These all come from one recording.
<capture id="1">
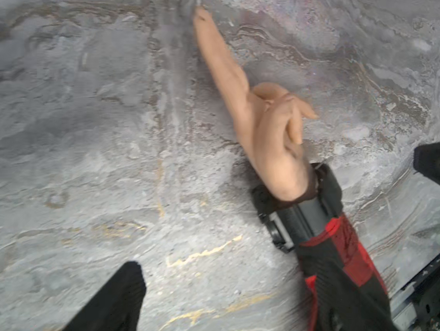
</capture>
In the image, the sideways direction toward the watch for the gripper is right.
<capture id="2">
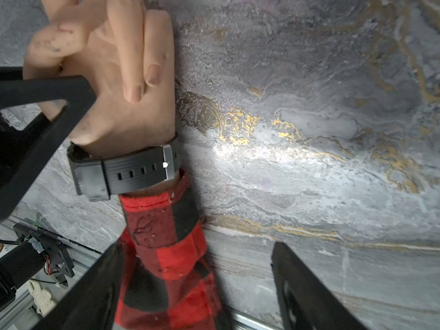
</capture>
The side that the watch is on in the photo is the left.
